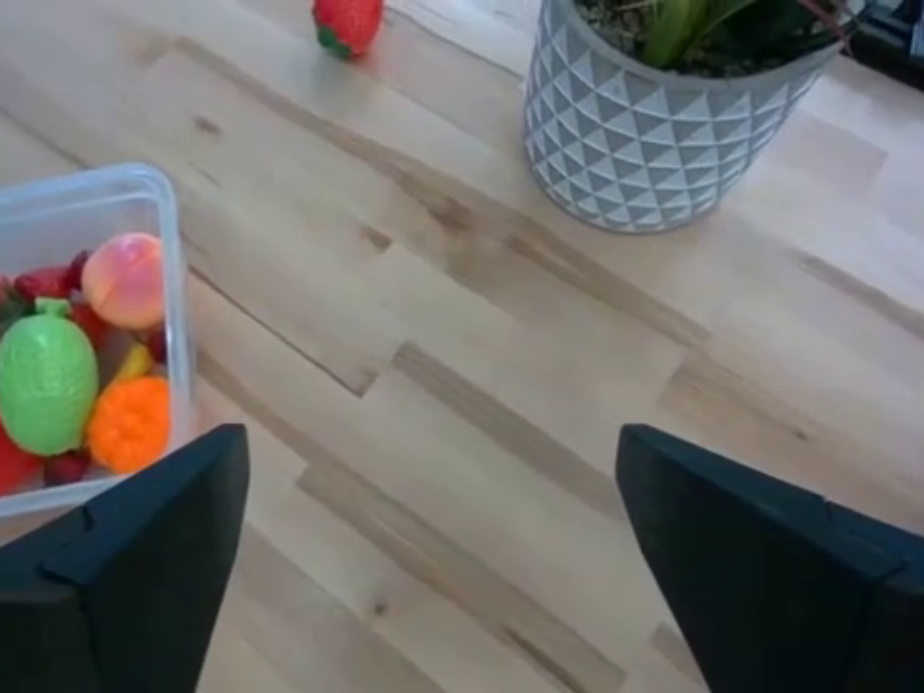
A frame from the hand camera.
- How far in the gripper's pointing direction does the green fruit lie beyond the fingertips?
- About 0.180 metres.
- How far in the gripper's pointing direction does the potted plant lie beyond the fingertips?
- About 0.184 metres.
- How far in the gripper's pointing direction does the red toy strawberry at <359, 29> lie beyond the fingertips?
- About 0.350 metres.
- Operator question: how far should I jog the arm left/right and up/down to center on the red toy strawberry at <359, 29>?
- Left: 0.032 metres; up: 0.105 metres.
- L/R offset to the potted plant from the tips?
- Right: 0.105 metres.
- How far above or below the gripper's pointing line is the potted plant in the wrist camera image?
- Up: 0.068 metres.
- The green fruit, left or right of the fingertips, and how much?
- Left: 0.178 metres.
